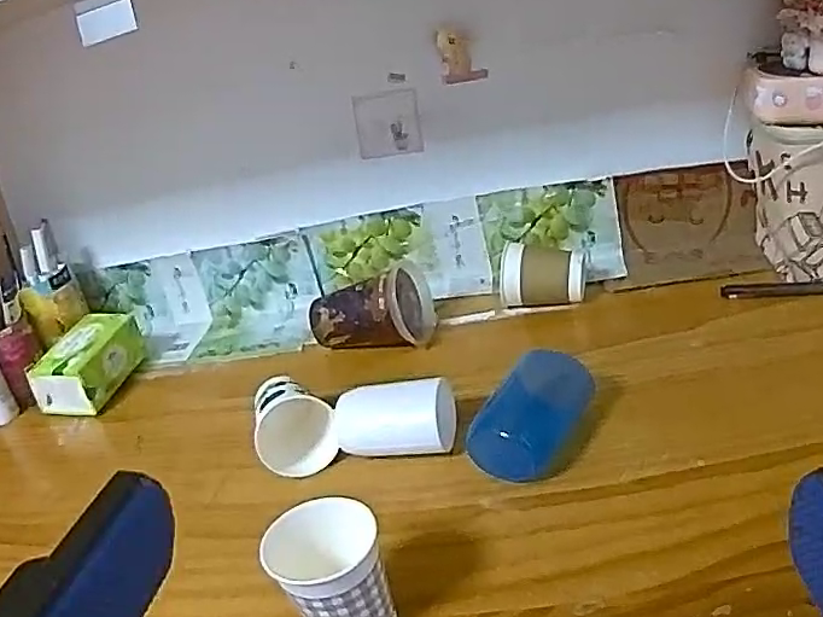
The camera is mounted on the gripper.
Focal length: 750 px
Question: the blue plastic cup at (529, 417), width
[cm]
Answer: around 6.2 centimeters

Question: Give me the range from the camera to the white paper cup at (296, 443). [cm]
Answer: around 58.7 centimeters

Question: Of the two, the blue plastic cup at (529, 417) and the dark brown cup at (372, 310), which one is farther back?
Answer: the dark brown cup

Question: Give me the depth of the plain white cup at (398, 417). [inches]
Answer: around 22.0 inches

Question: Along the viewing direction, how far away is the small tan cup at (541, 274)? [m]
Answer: around 0.744 meters

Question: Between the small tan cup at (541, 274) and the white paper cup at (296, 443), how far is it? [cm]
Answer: around 29.6 centimeters

